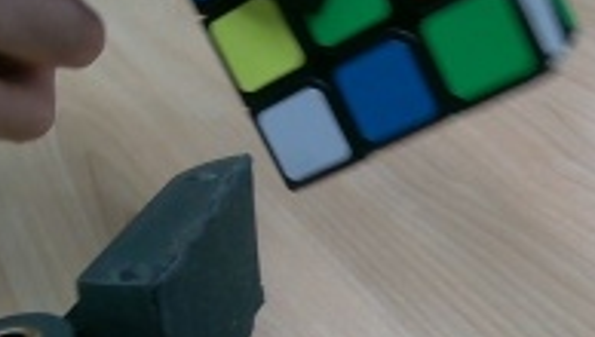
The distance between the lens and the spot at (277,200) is 29 cm.
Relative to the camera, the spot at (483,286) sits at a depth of 24 cm.
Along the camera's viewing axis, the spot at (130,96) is 35 cm out.
